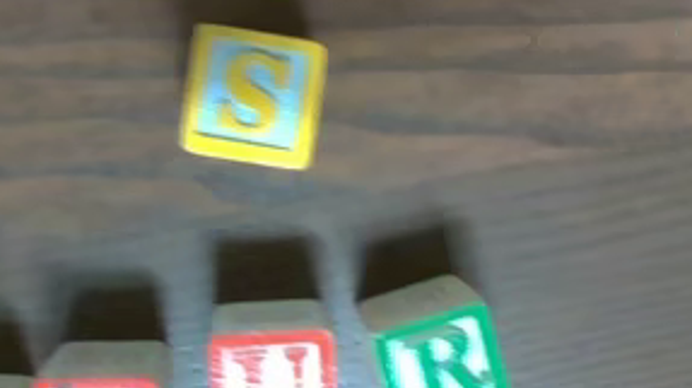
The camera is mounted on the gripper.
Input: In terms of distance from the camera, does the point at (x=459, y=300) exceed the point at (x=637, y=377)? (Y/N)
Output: N
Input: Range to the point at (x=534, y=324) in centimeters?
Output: 22.8
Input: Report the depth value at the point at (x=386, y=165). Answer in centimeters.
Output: 21.8
